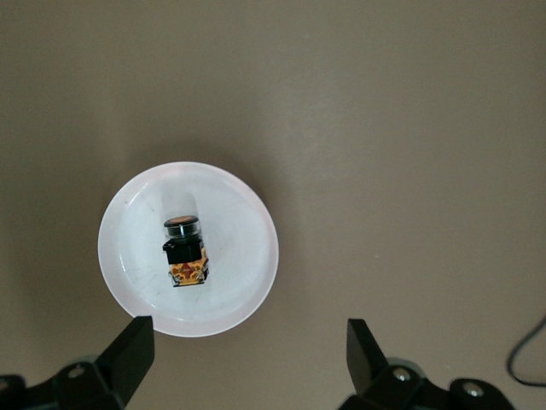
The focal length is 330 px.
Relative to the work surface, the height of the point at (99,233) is 1.7cm.
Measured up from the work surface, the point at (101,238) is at 1.6cm.
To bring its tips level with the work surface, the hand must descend 19.5cm.
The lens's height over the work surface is 34.9cm.
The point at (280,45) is 0.0cm above the work surface.
